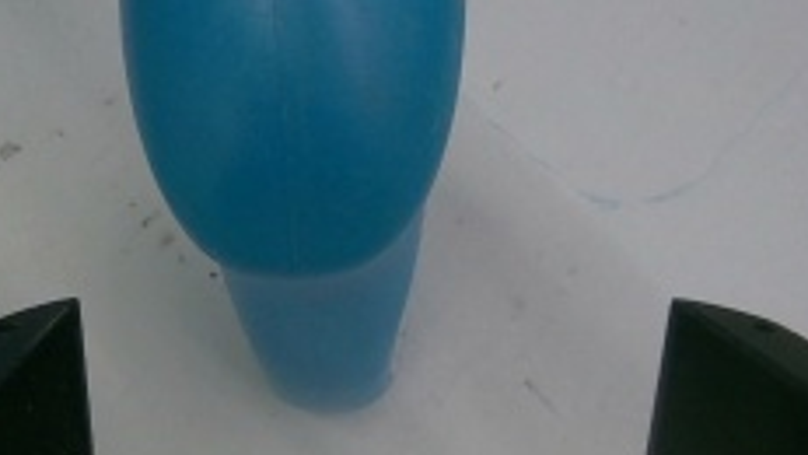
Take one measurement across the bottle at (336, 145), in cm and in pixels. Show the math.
Actual span ≈ 4.5 cm
Edges: (145, 145), (445, 145)
Span in the image = 445 - 145 = 300 px
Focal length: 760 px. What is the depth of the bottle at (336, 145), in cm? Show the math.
Depth = focal length × actual span / span in the image = 760 × 4.5 / 300 = 11.4 cm
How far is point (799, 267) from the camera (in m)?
0.248
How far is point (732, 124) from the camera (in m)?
0.265
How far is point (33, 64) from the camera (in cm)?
29.8
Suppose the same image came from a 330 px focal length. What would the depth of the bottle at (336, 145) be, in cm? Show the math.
Depth = focal length × actual span / span in the image = 330 × 4.5 / 300 = 5.0 cm
